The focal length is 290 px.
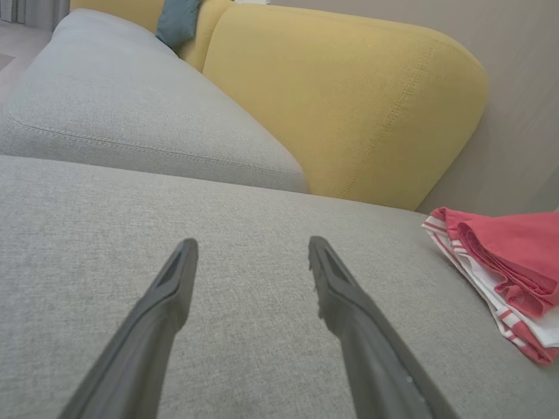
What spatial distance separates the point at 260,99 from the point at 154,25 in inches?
71.02

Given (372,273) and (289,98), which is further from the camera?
(289,98)

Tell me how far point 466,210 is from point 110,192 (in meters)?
0.773

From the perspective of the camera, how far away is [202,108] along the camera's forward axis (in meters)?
0.585

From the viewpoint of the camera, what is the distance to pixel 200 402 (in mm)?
110

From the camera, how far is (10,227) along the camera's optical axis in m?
0.143

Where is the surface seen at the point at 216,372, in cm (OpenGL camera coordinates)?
(-2.8, -7.4, -12.3)

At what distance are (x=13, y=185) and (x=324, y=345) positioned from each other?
0.756ft

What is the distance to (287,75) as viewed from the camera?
804 mm

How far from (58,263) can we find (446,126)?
2.303 ft

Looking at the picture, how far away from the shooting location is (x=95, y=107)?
40.7 centimetres

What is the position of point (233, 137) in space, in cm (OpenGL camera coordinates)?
(-8.8, 13.9, -54.7)

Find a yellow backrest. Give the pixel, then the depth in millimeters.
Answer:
[344, 99], 635 millimeters

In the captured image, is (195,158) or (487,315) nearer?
(487,315)

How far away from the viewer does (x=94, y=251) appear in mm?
152

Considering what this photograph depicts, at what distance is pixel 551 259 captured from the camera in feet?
0.985

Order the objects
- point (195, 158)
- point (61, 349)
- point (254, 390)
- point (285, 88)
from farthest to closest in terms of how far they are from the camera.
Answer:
point (285, 88)
point (195, 158)
point (254, 390)
point (61, 349)

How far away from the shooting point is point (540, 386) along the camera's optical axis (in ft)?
0.719
